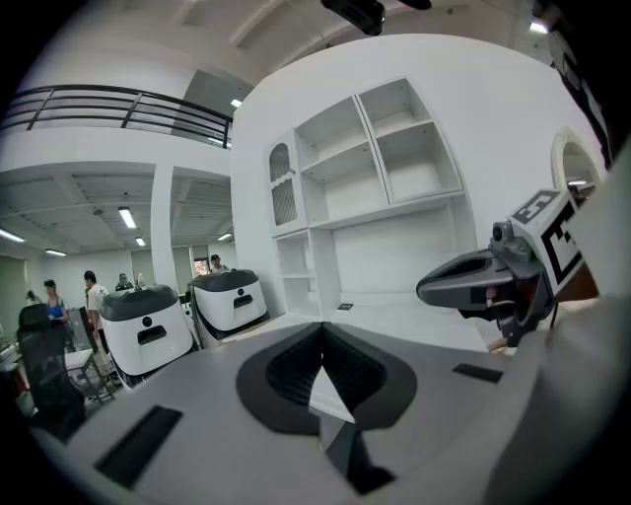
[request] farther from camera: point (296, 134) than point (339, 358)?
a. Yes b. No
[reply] a
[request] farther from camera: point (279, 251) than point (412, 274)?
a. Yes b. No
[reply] a
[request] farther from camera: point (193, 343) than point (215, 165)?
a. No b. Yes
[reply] a
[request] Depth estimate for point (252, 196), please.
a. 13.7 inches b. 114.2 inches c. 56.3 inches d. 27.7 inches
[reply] c
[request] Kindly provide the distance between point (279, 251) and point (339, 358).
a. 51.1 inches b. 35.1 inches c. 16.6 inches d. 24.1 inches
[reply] b
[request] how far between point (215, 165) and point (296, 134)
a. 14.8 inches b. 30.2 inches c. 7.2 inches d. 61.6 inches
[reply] d
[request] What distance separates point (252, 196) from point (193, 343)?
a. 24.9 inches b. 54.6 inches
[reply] b
